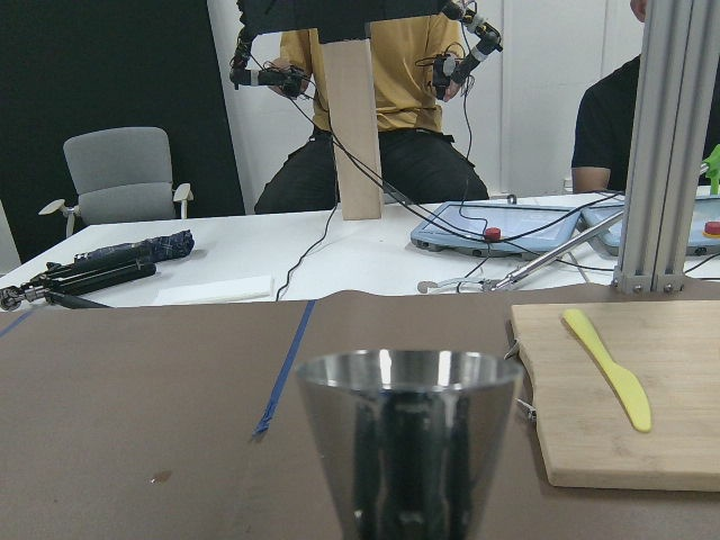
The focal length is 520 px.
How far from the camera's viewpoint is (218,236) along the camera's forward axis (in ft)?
4.109

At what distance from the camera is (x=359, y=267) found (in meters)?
1.004

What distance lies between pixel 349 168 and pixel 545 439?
908mm

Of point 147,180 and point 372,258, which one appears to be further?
point 147,180

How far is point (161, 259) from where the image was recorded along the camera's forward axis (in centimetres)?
112.1

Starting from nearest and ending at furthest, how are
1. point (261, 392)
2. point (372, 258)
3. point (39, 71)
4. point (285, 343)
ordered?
point (261, 392) → point (285, 343) → point (372, 258) → point (39, 71)

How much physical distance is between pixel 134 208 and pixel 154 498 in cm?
213.1

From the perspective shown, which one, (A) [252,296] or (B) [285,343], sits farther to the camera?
(A) [252,296]

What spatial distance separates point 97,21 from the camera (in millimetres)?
2173

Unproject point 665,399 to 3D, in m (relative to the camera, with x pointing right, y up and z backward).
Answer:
(0.241, -0.101, -0.413)

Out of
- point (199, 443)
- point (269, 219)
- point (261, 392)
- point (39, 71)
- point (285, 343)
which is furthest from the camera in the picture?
point (39, 71)

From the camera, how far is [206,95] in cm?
229.1

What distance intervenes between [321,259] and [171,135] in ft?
5.299

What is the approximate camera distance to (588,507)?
0.351m

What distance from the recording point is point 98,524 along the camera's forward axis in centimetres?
37.9

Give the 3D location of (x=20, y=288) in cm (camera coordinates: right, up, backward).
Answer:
(-62.2, -2.9, -95.5)

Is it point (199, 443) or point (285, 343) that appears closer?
point (199, 443)

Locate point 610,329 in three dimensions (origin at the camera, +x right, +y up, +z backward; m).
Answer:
(0.244, -0.055, -0.510)

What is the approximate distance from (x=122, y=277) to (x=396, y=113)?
935mm

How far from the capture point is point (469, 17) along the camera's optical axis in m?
1.103

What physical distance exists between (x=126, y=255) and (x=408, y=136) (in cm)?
88.5

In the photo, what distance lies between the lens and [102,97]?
90.12 inches

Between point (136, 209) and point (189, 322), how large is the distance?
1859 millimetres
